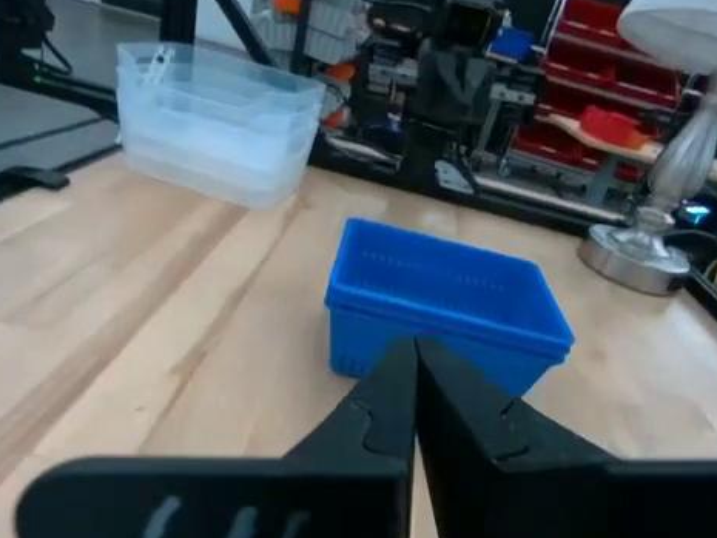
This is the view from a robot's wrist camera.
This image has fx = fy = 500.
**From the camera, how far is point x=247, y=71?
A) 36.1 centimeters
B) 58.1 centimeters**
B

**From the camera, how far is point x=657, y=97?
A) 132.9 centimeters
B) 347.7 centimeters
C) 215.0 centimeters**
B

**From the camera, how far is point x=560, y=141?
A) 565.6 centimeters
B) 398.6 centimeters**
B

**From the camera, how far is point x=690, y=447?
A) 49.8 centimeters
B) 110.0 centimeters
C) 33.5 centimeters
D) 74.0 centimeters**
C

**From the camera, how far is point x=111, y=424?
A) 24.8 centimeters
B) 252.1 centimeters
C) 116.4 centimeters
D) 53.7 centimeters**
A

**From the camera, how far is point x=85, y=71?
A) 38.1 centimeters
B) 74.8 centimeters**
B

